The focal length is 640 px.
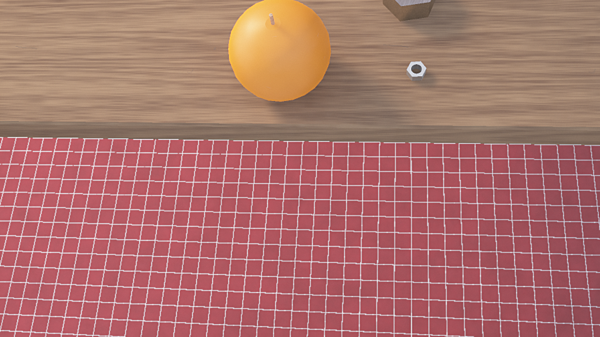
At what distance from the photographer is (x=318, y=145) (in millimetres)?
1448

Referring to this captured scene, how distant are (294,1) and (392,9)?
9.3cm

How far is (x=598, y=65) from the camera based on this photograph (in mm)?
476

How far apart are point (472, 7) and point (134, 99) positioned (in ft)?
0.91

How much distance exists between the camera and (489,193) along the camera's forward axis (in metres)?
1.36

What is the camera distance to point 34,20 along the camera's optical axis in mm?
547

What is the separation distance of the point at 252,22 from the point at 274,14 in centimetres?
1.7

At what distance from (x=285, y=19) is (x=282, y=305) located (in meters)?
0.97

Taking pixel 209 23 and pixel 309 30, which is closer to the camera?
pixel 309 30

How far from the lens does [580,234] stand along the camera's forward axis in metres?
1.31

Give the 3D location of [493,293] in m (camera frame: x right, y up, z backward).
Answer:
(0.392, -0.252, -1.288)

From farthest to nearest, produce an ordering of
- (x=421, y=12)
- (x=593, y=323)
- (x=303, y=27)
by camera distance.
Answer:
(x=593, y=323), (x=421, y=12), (x=303, y=27)

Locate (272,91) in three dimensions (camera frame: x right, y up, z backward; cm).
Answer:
(-1.9, 5.4, -45.1)

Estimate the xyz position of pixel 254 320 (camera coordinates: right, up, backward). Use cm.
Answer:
(-9.5, -31.5, -131.9)

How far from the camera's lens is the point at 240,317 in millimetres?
1325

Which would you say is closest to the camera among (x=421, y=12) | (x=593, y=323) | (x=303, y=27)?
(x=303, y=27)

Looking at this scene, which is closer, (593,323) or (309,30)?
(309,30)

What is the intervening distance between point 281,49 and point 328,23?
95mm

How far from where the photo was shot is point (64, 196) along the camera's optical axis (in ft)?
4.82

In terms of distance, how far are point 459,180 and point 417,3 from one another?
3.093ft

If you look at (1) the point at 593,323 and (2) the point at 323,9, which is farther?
(1) the point at 593,323

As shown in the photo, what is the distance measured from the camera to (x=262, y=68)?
1.439ft

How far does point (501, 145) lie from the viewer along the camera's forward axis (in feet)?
4.60
